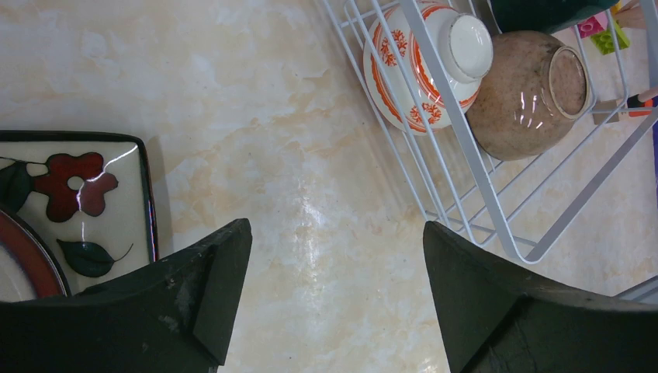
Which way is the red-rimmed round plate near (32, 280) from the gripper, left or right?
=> left
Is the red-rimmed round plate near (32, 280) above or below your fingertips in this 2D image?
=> below
